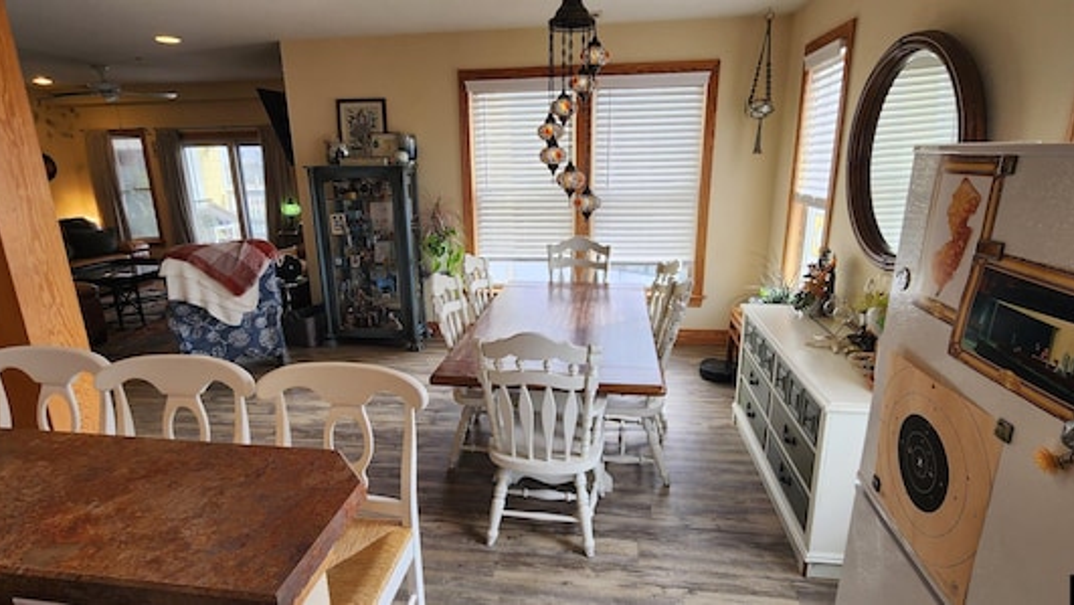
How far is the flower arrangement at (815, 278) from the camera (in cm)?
274.2
